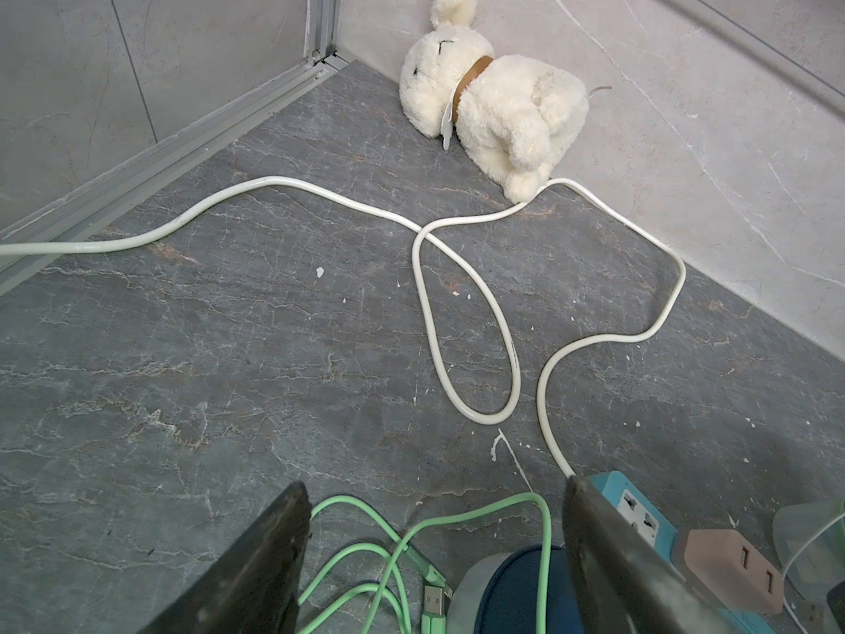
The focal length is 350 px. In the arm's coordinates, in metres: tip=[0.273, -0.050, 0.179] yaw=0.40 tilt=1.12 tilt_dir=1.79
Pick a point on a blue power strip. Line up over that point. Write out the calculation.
Blue power strip: at (613, 483)
Going straight down, the gripper lands at: (344, 543)
Gap right in the picture ≈ 0.193 m
Gap up in the picture ≈ 0.039 m
Picture right, in the arm's axes = (cos(yaw), sin(yaw)) = (cos(0.40), sin(0.40)) = (0.921, 0.389)
Picture up, in the arm's axes = (-sin(yaw), cos(yaw)) = (-0.389, 0.921)
Move = gap right × picture right + gap up × picture up = 0.193 × (0.921, 0.389) + 0.039 × (-0.389, 0.921) = (0.163, 0.111) m
New position = tip + move = (0.273, -0.050) + (0.163, 0.111) = (0.436, 0.061) m
Length of the move = √(0.163² + 0.111²) = 0.197 m
Lined up before the move (within 0.02 m)? 0.197 ≥ 0.02, so no
